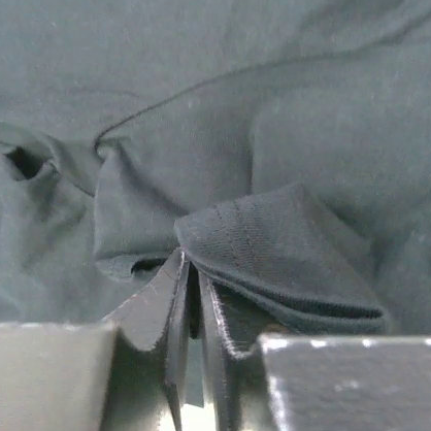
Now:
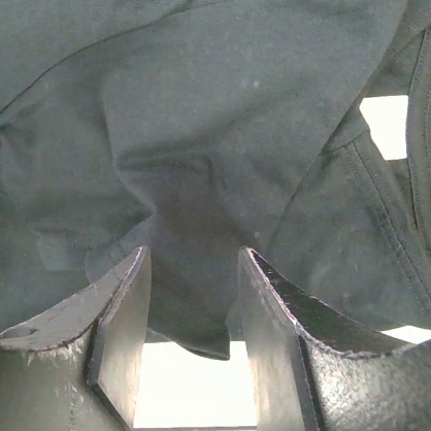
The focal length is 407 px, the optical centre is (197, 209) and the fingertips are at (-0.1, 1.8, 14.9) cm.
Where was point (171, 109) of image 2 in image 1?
[341, 166]
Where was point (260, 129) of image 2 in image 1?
out of view
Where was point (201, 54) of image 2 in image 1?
[400, 103]
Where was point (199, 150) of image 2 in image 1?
[362, 224]
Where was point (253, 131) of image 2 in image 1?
out of view
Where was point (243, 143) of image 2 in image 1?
[425, 230]
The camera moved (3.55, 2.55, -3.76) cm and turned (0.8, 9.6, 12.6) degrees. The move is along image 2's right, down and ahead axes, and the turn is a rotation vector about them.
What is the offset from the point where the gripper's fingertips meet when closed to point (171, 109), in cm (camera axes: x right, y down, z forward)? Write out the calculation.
Match in image 1: (341, 166)
Lens distortion: small
Without the rotation = (341, 166) rotated by (-0.8, -9.6, -12.6) degrees = (257, 152)
Shift in x = 257 - 171 = 86 px
Pixels from centre = 257 - 197 = 60 px
Depth = (focal length · move right - pixels from centre · move ahead) / shift = (407 · 3.55 - 60 · (-3.76)) / 86 = (1444.85 - (-225.6)) / 86 = 1670.45 / 86 = 19.4 cm
Right of the camera = (x - centre x) · depth / focal length = (171 - 197) · 19.4 / 407 = -1.2 cm
Down from the camera = (y - centre y) · depth / focal length = (109 - 209) · 19.4 / 407 = -4.8 cm
Offset = (right, down, depth) - fingertips = (-1.2, -4.8, 19.4) - (-0.1, 1.8, 14.9) = (-1.1, -6.6, 4.5) cm
Is that point where the fingertips would close? no
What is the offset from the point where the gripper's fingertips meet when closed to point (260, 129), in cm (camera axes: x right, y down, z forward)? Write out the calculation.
Match in image 1: out of view, so can't triangulate
Depth by eye ≈ 18.7 cm
Right of the camera = (x - centre x) · depth / focal length = (260 - 197) · 18.7 / 407 = 2.9 cm
Down from the camera = (y - centre y) · depth / focal length = (129 - 209) · 18.7 / 407 = -3.7 cm
Offset = (right, down, depth) - fingertips = (2.9, -3.7, 18.7) - (-0.1, 1.8, 14.9) = (3.0, -5.5, 3.8) cm
Is that point where the fingertips would close? no
